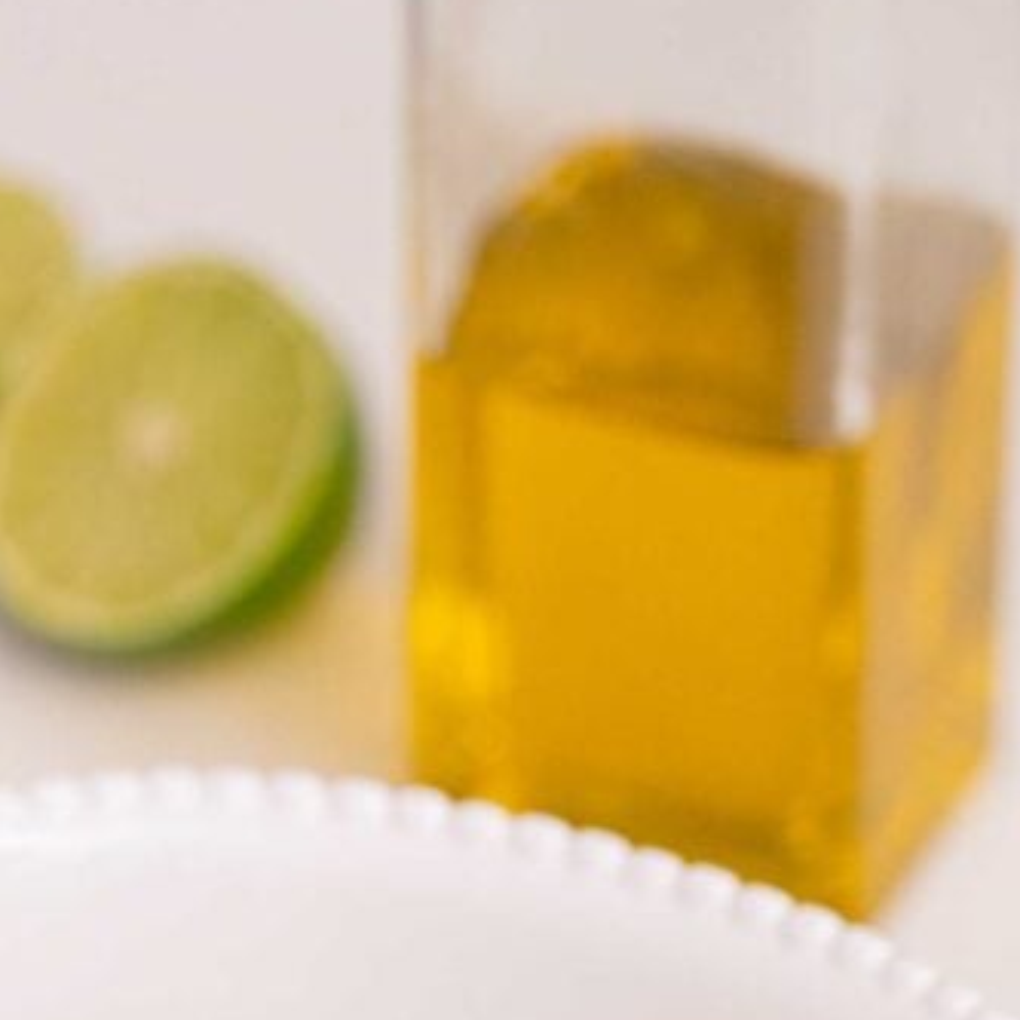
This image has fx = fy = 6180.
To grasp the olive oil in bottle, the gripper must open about 6.7 centimetres.
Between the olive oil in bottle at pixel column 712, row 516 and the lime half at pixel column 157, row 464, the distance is 10.3 centimetres.
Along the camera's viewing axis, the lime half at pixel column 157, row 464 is 78.3 centimetres out.
